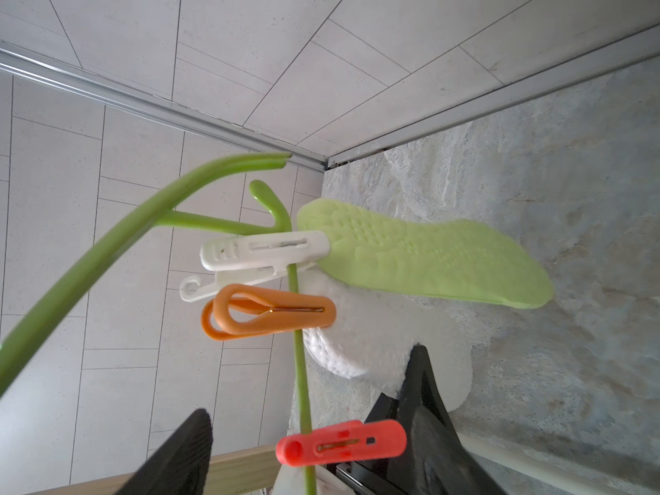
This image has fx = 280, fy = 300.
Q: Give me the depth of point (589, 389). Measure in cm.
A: roughly 24.1 cm
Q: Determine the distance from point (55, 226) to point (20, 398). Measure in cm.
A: roughly 30.2 cm
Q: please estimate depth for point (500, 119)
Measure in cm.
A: roughly 33.8 cm
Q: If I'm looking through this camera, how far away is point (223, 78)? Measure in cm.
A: roughly 41.5 cm
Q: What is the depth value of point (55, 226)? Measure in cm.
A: roughly 45.6 cm
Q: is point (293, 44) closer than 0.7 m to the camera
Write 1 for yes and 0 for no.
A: 1
